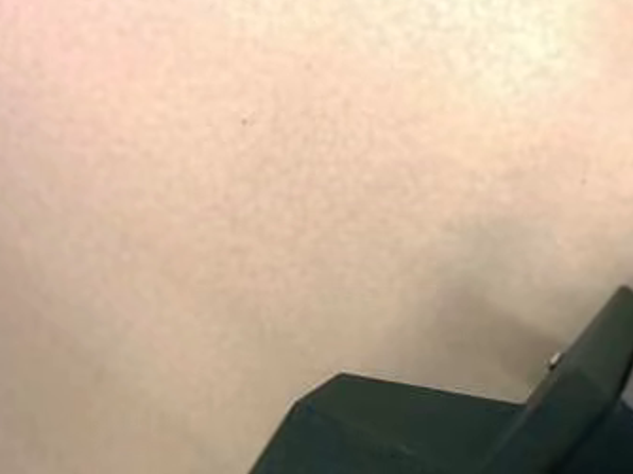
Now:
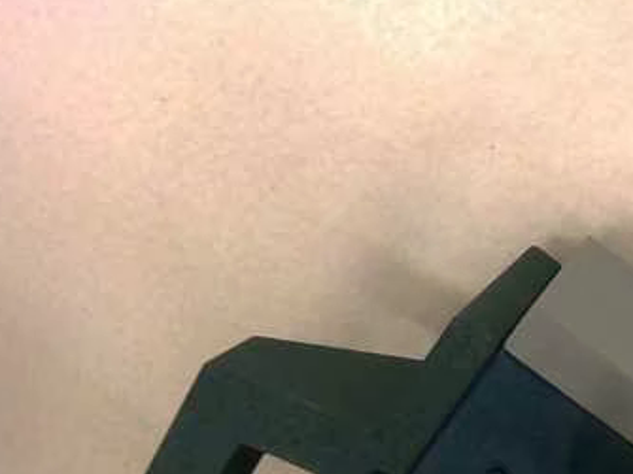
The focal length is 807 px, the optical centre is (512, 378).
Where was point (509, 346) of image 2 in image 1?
[624, 394]
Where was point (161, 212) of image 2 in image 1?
[234, 235]
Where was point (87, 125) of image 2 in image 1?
[164, 145]
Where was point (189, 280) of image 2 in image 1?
[259, 305]
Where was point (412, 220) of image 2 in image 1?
[495, 252]
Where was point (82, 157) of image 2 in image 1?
[156, 177]
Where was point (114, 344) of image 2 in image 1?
[176, 367]
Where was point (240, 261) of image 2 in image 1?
[313, 288]
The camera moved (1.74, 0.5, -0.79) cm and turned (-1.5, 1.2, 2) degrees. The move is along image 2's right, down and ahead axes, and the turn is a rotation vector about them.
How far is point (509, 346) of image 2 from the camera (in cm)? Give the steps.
Same point in image 1: (624, 394)
Lens distortion: small
Corrected for the turn = (624, 394) rotated by (1.5, -1.2, -2) degrees = (607, 369)
Shift in x = 607 − 509 = 98 px
Pixels from centre = 607 − 512 = 95 px
Depth = (focal length × move right − pixels from centre × move ahead) / shift = (807 × 1.74 − 95 × (-0.79)) / 98 = (1404.18 − (-75.05)) / 98 = 1479.23 / 98 = 15.1 cm
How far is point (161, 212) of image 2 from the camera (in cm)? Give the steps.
Same point in image 1: (234, 235)
Lens distortion: small
Corrected for the turn = (234, 235) rotated by (1.5, -1.2, -2) degrees = (208, 222)
Shift in x = 208 − 161 = 47 px
Pixels from centre = 208 − 512 = -304 px
Depth = (focal length × move right − pixels from centre × move ahead) / shift = (807 × 1.74 − (-304) × (-0.79)) / 47 = (1404.18 − 240.16) / 47 = 1164.02 / 47 = 24.8 cm
